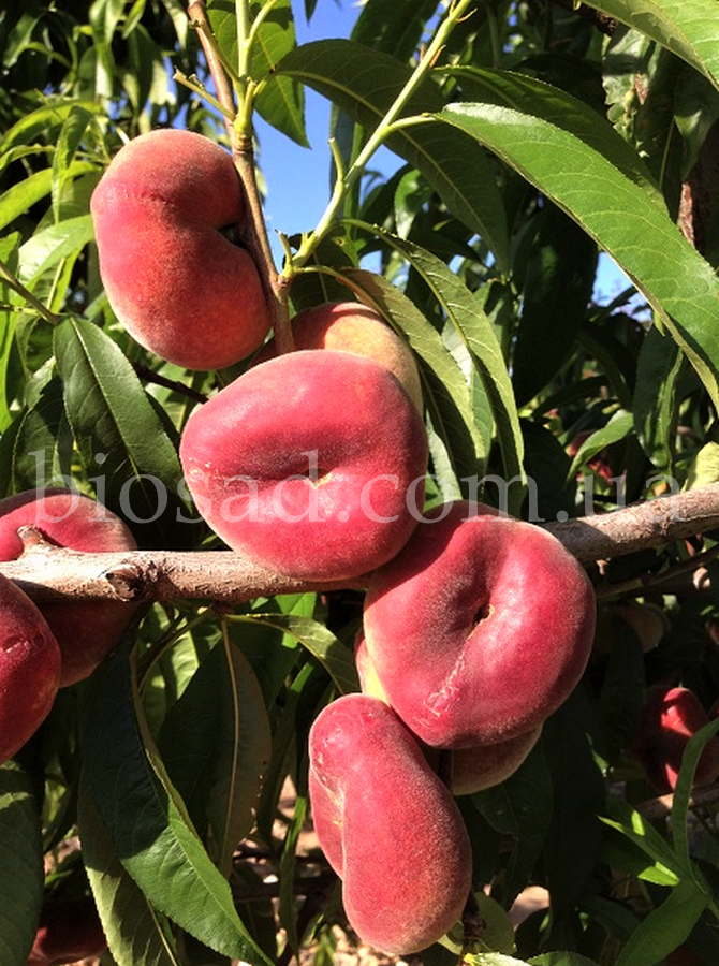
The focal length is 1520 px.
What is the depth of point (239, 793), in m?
0.437
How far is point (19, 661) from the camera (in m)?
0.358
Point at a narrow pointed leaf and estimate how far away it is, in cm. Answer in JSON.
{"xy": [479, 352], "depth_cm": 44.2}
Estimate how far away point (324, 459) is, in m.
0.366
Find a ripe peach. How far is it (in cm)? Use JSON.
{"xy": [386, 825], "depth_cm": 35.6}
